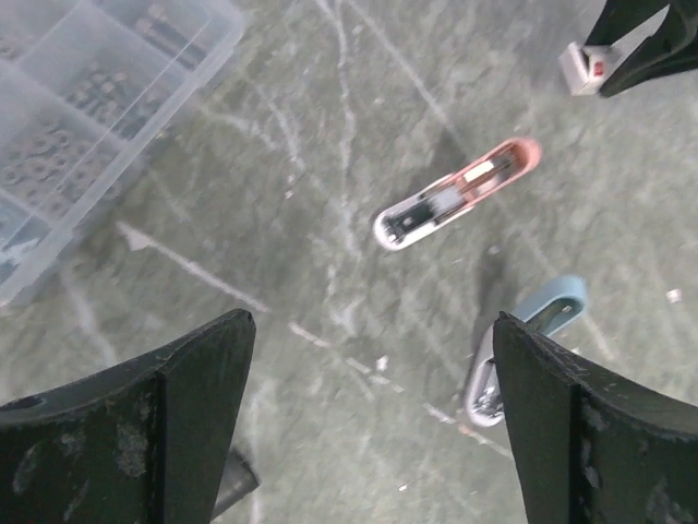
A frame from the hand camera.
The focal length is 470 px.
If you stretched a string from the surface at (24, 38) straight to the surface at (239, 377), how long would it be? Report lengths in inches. 9.1
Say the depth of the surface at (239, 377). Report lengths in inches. 5.5
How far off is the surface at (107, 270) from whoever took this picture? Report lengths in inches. 10.9
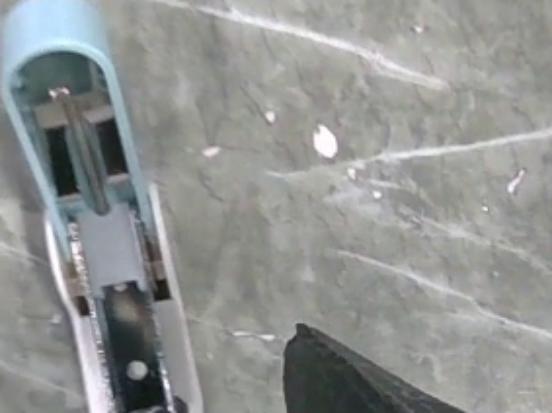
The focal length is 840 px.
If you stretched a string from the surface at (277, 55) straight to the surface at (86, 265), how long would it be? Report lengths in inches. 3.1
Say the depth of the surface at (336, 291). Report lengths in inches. 8.6
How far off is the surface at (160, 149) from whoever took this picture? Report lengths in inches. 8.7
